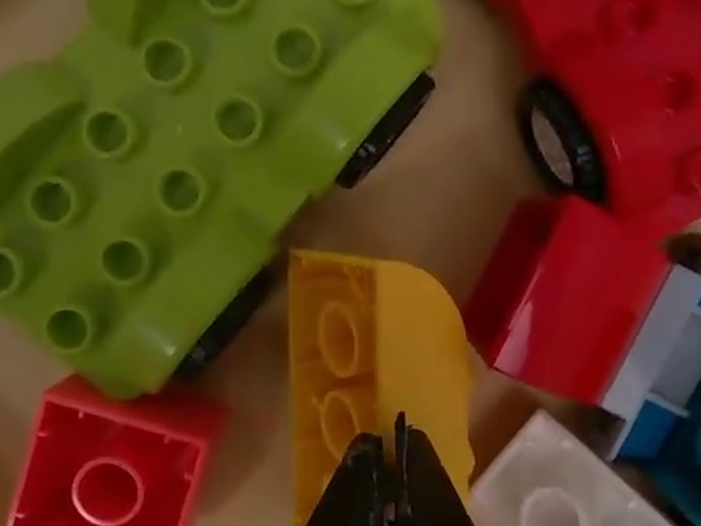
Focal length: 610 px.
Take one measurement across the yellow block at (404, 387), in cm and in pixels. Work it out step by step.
Real span: about 3.4 cm
Edges: (290, 391), (471, 386)
Apparent span = sqrt((471 - 290)^2 + (391 - 386)^2) = 181 px
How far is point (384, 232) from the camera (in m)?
0.133
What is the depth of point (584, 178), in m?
0.108
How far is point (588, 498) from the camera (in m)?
0.115
